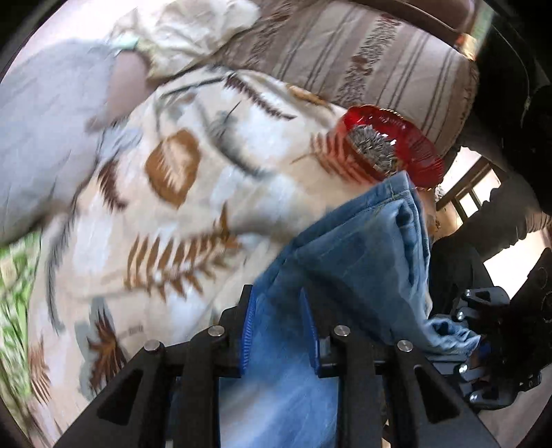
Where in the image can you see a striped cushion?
[365, 58]

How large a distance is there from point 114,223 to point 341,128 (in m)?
0.383

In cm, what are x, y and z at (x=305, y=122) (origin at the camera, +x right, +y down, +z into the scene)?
(5.5, -20.7, 34.3)

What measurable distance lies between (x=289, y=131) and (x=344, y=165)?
11.2 centimetres

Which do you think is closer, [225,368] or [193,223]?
[225,368]

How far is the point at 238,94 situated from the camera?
370 millimetres

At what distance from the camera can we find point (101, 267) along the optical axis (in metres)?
0.203

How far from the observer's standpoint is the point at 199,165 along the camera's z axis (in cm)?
27.8

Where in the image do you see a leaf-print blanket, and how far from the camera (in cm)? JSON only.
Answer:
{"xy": [192, 214], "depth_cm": 24.4}

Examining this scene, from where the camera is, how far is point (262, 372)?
155 mm

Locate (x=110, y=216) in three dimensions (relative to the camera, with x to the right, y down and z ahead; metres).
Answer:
(-0.232, -0.028, 0.234)

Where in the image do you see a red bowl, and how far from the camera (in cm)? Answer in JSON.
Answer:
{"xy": [419, 151], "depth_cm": 31.8}

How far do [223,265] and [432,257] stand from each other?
0.308 m

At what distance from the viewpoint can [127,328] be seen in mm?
180

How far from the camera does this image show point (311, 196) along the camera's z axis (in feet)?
0.708

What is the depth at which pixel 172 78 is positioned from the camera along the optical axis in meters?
0.402

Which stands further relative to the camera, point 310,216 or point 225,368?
point 310,216

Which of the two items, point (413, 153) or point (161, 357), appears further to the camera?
point (413, 153)

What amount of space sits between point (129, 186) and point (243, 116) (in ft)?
0.757

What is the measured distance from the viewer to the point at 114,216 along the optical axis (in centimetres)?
23.4
